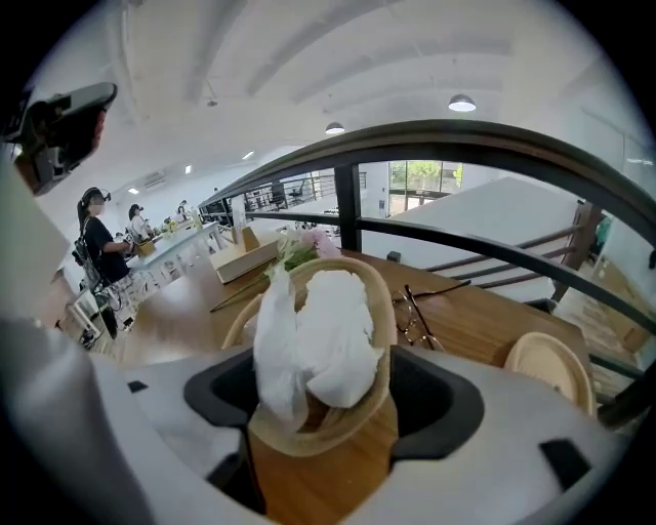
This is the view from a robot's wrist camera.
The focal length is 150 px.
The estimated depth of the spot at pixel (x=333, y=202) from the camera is 625.3 centimetres.
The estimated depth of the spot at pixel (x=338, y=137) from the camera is 33.0 centimetres.
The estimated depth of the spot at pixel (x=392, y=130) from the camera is 25.0 centimetres.
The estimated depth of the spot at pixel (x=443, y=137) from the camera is 19.8 centimetres.
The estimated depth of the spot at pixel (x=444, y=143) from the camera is 20.4 centimetres.
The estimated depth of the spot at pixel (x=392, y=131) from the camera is 25.1 centimetres.
